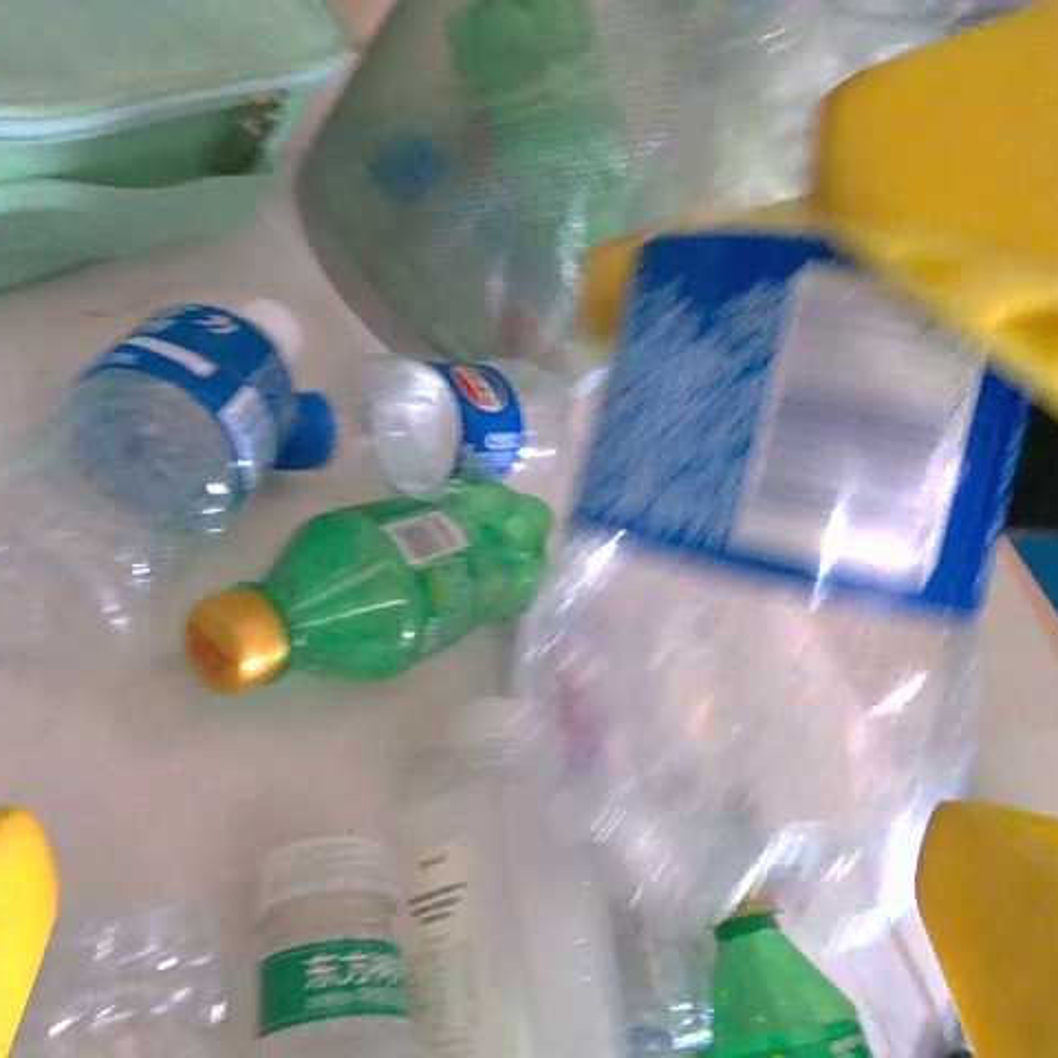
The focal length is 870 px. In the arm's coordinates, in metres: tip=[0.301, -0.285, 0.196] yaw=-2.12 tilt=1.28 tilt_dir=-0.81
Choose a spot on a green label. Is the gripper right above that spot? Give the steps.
Green label: pixel (331, 979)
Going straight down, the gripper lands at: (65, 1039)
Offset right in the image ≈ 0.065 m
Offset up in the image ≈ 0.024 m
Image right, in the arm's axes = (cos(yaw), sin(yaw)) = (cos(-2.12), sin(-2.12)) = (-0.522, -0.853)
Image up, in the arm's axes = (-sin(yaw), cos(yaw)) = (0.853, -0.522)
Move = offset right × image right + offset up × image up = 0.065 × (-0.522, -0.853) + 0.024 × (0.853, -0.522) = (-0.013, -0.068) m
New position = tip + move = (0.301, -0.285) + (-0.013, -0.068) = (0.288, -0.353) m
Length of the move = √((-0.013)² + (-0.068)²) = 0.069 m
Lined up (within 0.02 m)? 0.069 ≥ 0.02, so no
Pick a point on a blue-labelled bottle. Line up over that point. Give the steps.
Blue-labelled bottle: pixel (62, 530)
Going straight down, the gripper lands at: (65, 1039)
Offset right in the image ≈ -0.036 m
Offset up in the image ≈ 0.107 m
Image right, in the arm's axes = (cos(yaw), sin(yaw)) = (cos(-2.12), sin(-2.12)) = (-0.522, -0.853)
Image up, in the arm's axes = (-sin(yaw), cos(yaw)) = (0.853, -0.522)
Move = offset right × image right + offset up × image up = -0.036 × (-0.522, -0.853) + 0.107 × (0.853, -0.522) = (0.110, -0.025) m
New position = tip + move = (0.301, -0.285) + (0.110, -0.025) = (0.411, -0.310) m
Length of the move = √(0.110² + (-0.025)²) = 0.113 m
Lined up to begin with (within 0.02 m)? 0.113 ≥ 0.02, so no
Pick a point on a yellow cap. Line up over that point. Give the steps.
Yellow cap: pixel (234, 633)
Going straight down, the gripper lands at: (65, 1039)
Offset right in the image ≈ 0.019 m
Offset up in the image ≈ 0.107 m
Image right, in the arm's axes = (cos(yaw), sin(yaw)) = (cos(-2.12), sin(-2.12)) = (-0.522, -0.853)
Image up, in the arm's axes = (-sin(yaw), cos(yaw)) = (0.853, -0.522)
Move = offset right × image right + offset up × image up = 0.019 × (-0.522, -0.853) + 0.107 × (0.853, -0.522) = (0.081, -0.072) m
New position = tip + move = (0.301, -0.285) + (0.081, -0.072) = (0.382, -0.357) m
Length of the move = √(0.081² + (-0.072)²) = 0.108 m
Lined up to begin with (within 0.02 m)? 0.108 ≥ 0.02, so no
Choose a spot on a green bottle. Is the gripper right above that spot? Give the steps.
Green bottle: pixel (375, 585)
Going straight down, the gripper lands at: (65, 1039)
Offset right in the image ≈ 0.057 m
Offset up in the image ≈ 0.135 m
Image right, in the arm's axes = (cos(yaw), sin(yaw)) = (cos(-2.12), sin(-2.12)) = (-0.522, -0.853)
Image up, in the arm's axes = (-sin(yaw), cos(yaw)) = (0.853, -0.522)
Move = offset right × image right + offset up × image up = 0.057 × (-0.522, -0.853) + 0.135 × (0.853, -0.522) = (0.085, -0.119) m
New position = tip + move = (0.301, -0.285) + (0.085, -0.119) = (0.386, -0.404) m
Length of the move = √(0.085² + (-0.119)²) = 0.146 m
Lined up (within 0.02 m)? 0.146 ≥ 0.02, so no
